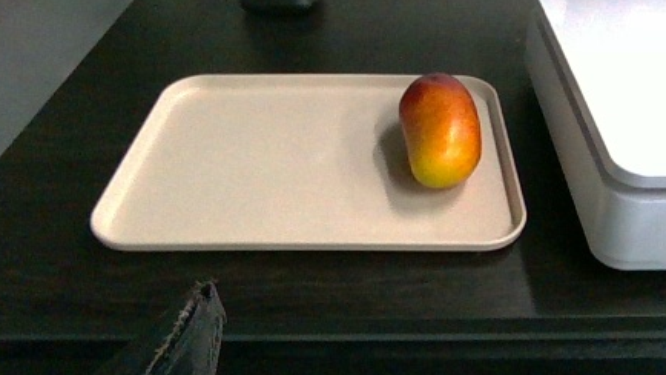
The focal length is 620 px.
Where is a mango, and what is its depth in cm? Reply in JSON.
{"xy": [436, 108], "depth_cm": 45.2}
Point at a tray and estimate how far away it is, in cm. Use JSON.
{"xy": [241, 160], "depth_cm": 48.8}
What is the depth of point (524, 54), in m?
0.637
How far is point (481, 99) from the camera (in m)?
0.559
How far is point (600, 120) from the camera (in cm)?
38.5
